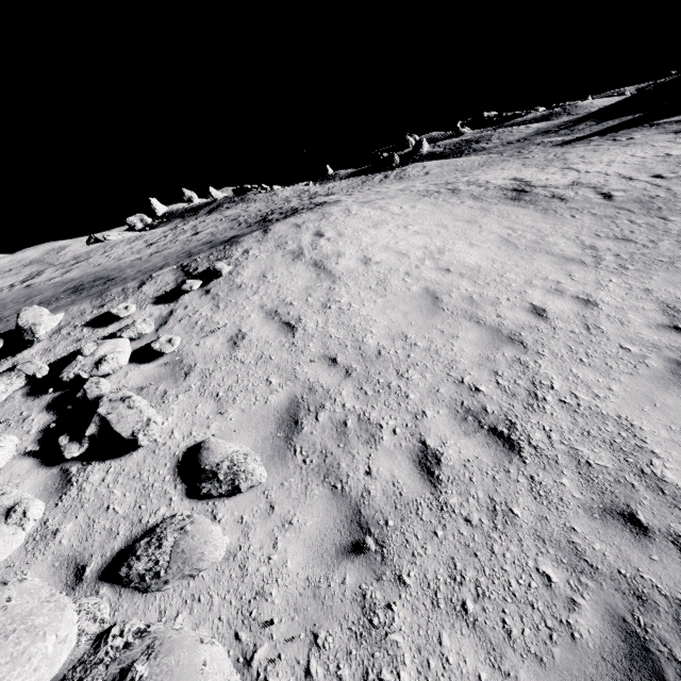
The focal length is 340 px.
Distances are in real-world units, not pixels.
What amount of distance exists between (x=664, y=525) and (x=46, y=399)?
8.67 m

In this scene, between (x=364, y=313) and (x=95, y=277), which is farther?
(x=95, y=277)

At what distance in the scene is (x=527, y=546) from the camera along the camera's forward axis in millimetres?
3479

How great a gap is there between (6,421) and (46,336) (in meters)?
2.15

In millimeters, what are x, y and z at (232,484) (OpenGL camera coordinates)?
(-1328, -1773, -4188)

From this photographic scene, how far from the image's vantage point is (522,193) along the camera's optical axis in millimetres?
15094

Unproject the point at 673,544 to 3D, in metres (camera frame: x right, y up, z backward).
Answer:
(3.21, -1.97, -3.29)

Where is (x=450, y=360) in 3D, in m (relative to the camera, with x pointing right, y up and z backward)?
(1.84, -0.33, -5.68)

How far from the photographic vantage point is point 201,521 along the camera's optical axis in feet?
12.8

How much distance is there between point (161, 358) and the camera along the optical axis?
6.47 metres

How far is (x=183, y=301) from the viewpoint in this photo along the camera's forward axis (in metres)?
8.09

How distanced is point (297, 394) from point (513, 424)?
3.14 metres

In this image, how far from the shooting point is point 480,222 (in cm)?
1147

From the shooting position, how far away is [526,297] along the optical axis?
702 centimetres

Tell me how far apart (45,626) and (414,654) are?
331 centimetres

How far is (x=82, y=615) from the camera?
3291mm

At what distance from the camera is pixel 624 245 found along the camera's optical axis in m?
8.83

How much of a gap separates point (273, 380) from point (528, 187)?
16.5 m

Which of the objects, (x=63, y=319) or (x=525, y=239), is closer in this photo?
(x=63, y=319)

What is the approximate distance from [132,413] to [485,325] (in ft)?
19.9

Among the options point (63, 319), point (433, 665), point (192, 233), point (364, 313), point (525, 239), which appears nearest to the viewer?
point (433, 665)

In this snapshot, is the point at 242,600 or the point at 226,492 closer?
the point at 242,600

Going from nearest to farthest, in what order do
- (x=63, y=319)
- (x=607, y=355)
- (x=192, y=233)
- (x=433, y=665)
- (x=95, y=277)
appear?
1. (x=433, y=665)
2. (x=607, y=355)
3. (x=63, y=319)
4. (x=95, y=277)
5. (x=192, y=233)
